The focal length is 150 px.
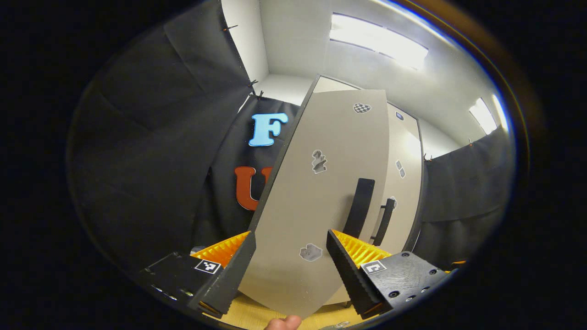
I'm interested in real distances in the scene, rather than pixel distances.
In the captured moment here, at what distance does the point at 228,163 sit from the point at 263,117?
528 mm

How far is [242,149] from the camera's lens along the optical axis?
0.985 m

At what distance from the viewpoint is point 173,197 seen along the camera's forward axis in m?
0.550

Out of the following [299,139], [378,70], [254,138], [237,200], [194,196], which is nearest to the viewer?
[299,139]

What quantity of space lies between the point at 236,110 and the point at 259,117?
0.214 metres

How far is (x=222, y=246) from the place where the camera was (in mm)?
98

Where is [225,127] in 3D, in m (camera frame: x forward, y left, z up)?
(0.979, 0.527, 0.344)

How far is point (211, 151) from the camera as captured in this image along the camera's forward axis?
0.857m

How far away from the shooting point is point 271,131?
1.100m

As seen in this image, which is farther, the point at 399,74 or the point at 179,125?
the point at 399,74

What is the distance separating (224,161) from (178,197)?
1.410 ft

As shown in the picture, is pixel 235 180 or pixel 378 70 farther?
pixel 378 70

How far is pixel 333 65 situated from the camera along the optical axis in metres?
1.515

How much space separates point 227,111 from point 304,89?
1.387m

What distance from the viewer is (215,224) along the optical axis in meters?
0.765

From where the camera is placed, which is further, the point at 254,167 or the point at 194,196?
the point at 254,167

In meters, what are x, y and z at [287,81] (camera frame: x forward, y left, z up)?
(1.931, 0.138, 1.519)

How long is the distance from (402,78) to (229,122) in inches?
80.92

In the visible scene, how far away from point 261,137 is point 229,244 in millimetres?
1038

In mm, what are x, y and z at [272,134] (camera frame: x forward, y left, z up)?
(1098, 187, 289)

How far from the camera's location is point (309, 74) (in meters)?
1.863

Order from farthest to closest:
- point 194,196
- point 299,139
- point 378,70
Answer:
1. point 378,70
2. point 194,196
3. point 299,139

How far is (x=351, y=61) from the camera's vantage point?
130.8cm
